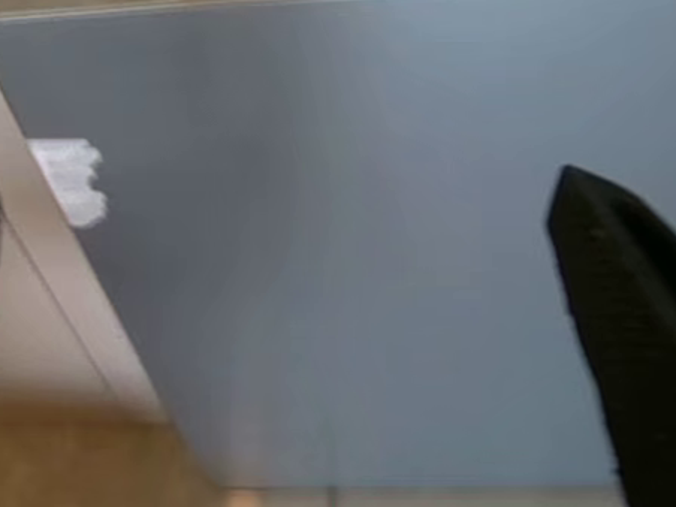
Input: please estimate depth for the point at [326, 329]
In inches, please. Answer in a sentence.
Output: Along the camera's viewing axis, the point at [326, 329] is 29.1 inches out.
Input: Camera distance of the point at [163, 310]? In inches, please. Tell me briefly.
Output: The scene depth at the point at [163, 310] is 27.9 inches.
Input: Depth check: is the point at [121, 367] in front of the point at [522, 138] from the camera's point of view?
Output: No
Input: What is the depth value of the point at [292, 196]? In inches, please. Answer in a sentence.
Output: In camera coordinates, the point at [292, 196] has a depth of 23.1 inches.
Input: Does the point at [96, 59] fall at a range of less than 10 inches from the camera?
Output: No
Input: Based on this photo, what's the distance between the point at [163, 310] and the point at [292, 196]? In inches, please. Answer in a sentence.
Output: The point at [163, 310] and the point at [292, 196] sit about 6.9 inches from each other.
